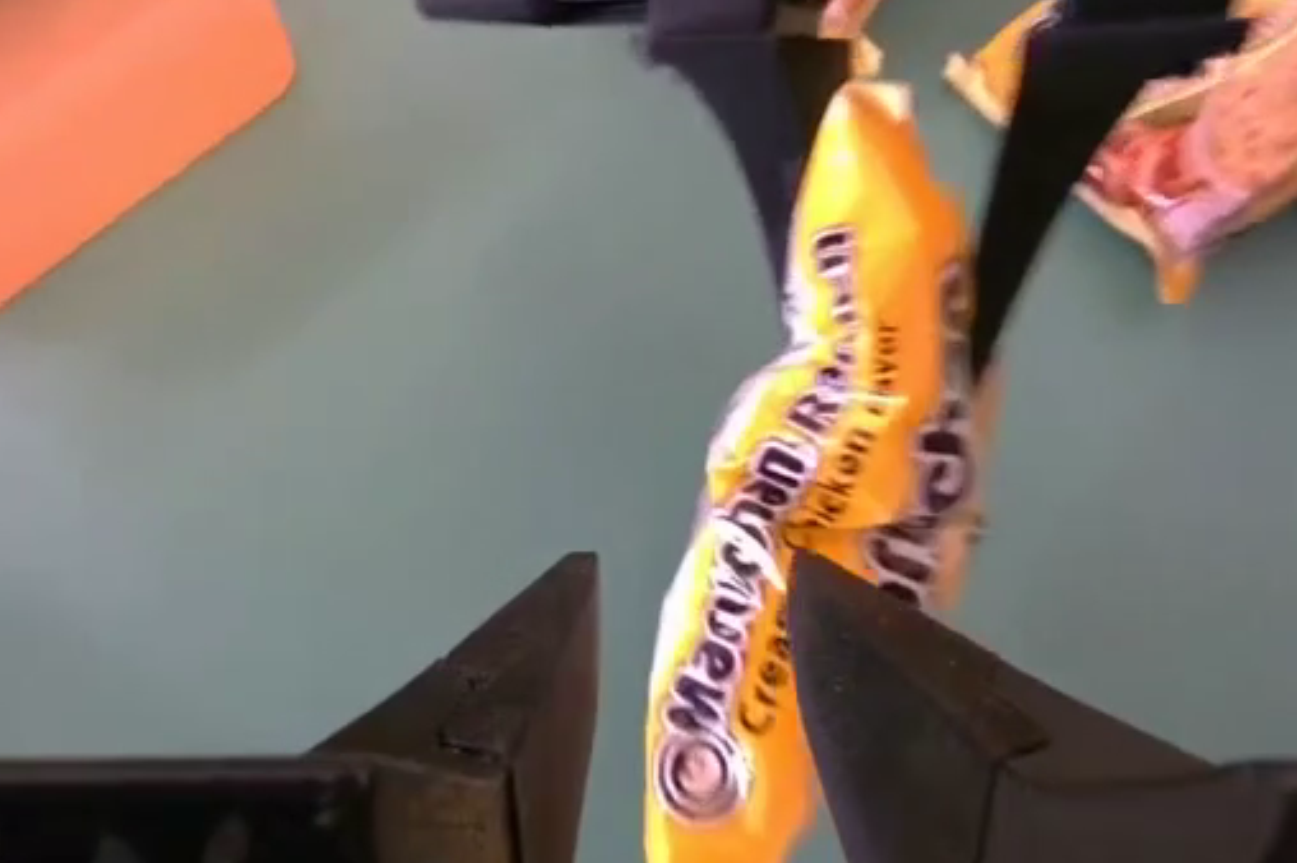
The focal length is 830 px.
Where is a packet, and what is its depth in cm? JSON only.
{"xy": [848, 437], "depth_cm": 12.4}
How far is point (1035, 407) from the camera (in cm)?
27.8
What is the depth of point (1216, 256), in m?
0.290
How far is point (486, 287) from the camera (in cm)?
30.1
